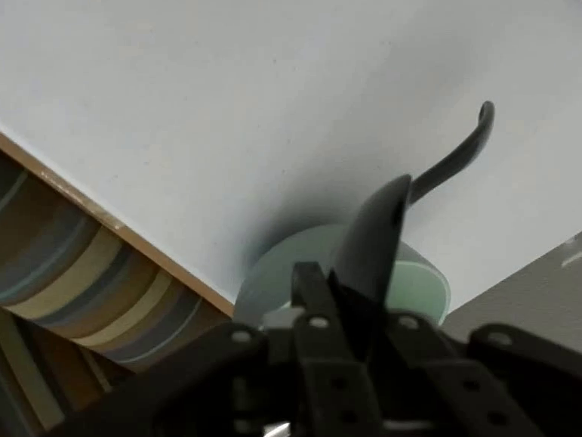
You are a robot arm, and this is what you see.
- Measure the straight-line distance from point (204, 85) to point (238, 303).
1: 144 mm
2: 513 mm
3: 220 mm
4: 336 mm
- 1
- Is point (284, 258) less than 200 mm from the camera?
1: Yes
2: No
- 2
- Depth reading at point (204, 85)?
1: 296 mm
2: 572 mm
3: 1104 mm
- 1
